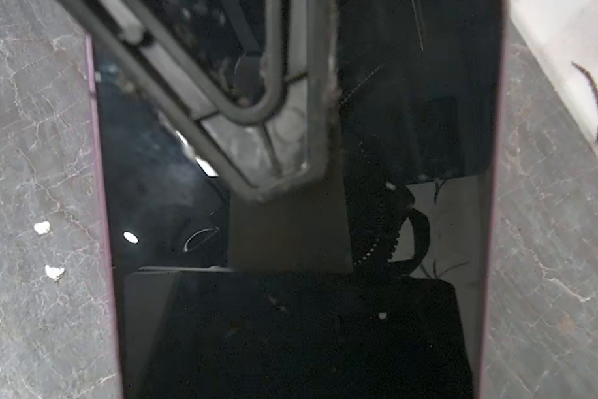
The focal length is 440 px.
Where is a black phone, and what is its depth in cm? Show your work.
Location: (301, 310)
Edges: (111, 275), (486, 275)
Apparent size = 486 - 111 = 375 px
Physical size ≈ 7.4 cm
Depth = focal length · physical size / apparent size = 440 · 7.4 / 375 = 8.7 cm
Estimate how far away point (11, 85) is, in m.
0.32
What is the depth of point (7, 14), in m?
0.34
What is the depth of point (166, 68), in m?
0.07
